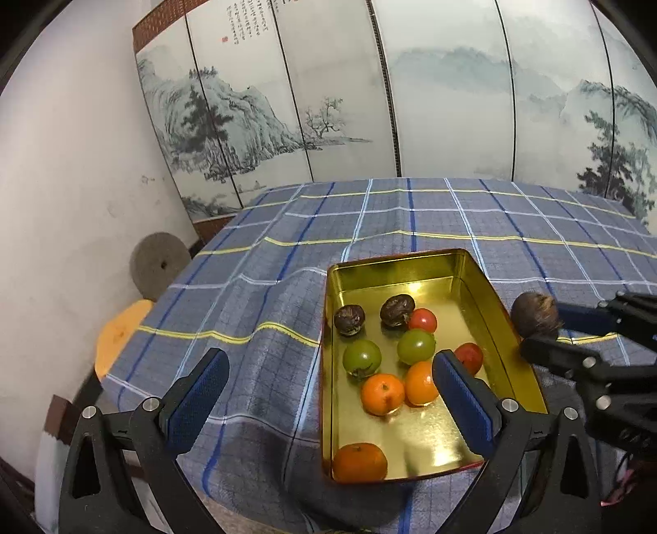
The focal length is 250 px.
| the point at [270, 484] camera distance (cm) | 13.8 |
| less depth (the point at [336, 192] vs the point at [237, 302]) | point at [237, 302] |
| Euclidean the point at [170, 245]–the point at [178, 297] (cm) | 132.3 |
